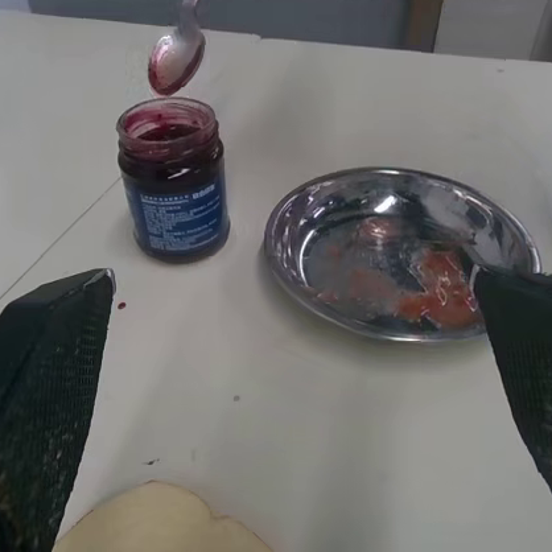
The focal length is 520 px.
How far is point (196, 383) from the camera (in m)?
0.241
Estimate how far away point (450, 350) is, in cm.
24.9
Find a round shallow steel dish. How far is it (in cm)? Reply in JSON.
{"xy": [350, 238], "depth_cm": 30.9}
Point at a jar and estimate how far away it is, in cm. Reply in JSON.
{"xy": [171, 145], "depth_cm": 26.1}
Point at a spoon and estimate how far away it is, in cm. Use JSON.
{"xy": [177, 53], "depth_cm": 24.7}
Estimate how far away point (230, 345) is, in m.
0.257
